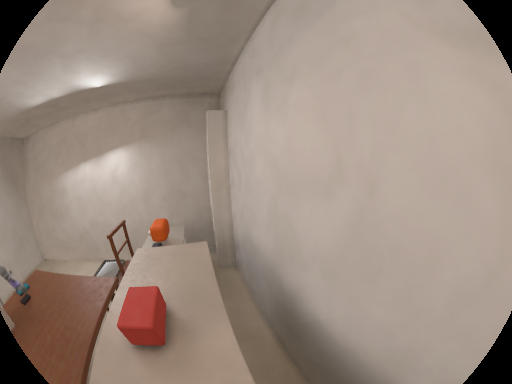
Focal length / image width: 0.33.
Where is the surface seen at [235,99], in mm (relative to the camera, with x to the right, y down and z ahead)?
(-209, -943, 1551)

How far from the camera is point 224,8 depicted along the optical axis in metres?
0.631

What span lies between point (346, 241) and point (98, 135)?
3.174 metres

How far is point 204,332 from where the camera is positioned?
44.7cm

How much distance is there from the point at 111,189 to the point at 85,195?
58.0 centimetres

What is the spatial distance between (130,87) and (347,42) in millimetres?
2334

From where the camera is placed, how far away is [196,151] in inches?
93.47

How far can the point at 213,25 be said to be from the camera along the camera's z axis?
801 millimetres

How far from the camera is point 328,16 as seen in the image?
34.3 cm

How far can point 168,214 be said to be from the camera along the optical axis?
2369mm

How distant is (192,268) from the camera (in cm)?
85.2

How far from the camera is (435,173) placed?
0.703 ft

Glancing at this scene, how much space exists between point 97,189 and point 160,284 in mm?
2379

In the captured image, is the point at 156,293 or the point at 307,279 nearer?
the point at 156,293

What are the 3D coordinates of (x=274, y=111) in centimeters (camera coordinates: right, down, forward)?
(10.1, -44.0, 85.6)

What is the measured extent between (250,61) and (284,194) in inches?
42.78

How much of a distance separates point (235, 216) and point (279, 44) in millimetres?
1772

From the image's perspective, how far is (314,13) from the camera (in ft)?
1.278

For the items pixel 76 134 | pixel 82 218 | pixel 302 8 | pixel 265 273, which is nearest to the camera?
pixel 302 8

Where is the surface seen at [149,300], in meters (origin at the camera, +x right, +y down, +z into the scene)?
(-0.377, 0.384, 0.433)

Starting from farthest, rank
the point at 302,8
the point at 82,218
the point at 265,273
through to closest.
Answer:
the point at 82,218 → the point at 265,273 → the point at 302,8

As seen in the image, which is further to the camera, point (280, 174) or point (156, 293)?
point (280, 174)
